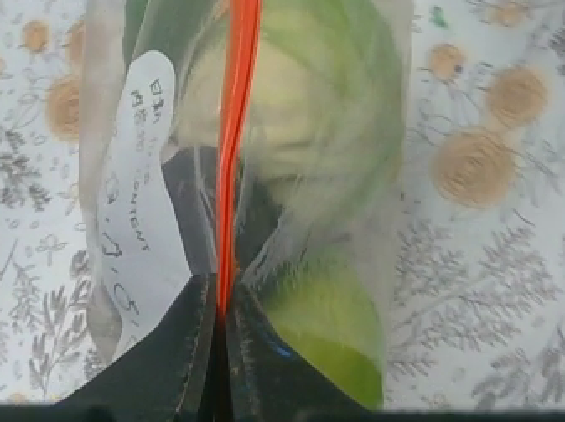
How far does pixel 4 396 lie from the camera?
0.411 m

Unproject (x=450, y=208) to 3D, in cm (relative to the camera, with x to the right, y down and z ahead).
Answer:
(8.6, -0.1, 34.8)

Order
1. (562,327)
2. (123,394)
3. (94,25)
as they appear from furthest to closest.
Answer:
(94,25) > (562,327) > (123,394)

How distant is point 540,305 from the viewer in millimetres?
337

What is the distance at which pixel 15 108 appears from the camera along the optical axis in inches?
16.20

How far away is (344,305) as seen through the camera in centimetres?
20.1

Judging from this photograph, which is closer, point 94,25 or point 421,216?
point 421,216

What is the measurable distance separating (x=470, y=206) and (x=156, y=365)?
0.281 metres

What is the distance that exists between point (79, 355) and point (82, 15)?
0.211 m

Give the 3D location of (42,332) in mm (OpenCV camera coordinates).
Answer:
(-152, 77, 404)

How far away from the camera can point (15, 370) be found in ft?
1.342

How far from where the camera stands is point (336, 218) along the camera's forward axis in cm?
19.9

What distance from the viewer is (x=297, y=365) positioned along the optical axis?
93 millimetres

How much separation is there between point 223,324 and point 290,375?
1.09 inches

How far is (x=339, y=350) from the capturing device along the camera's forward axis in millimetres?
197

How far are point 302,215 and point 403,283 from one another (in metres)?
0.180

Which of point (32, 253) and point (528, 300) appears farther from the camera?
point (32, 253)

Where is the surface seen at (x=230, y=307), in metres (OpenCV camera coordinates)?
(-0.010, 0.018, 0.121)

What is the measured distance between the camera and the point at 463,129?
1.140 ft

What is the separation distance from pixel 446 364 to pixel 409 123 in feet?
0.417

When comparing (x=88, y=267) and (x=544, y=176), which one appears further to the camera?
(x=88, y=267)

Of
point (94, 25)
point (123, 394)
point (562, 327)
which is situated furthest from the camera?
point (94, 25)
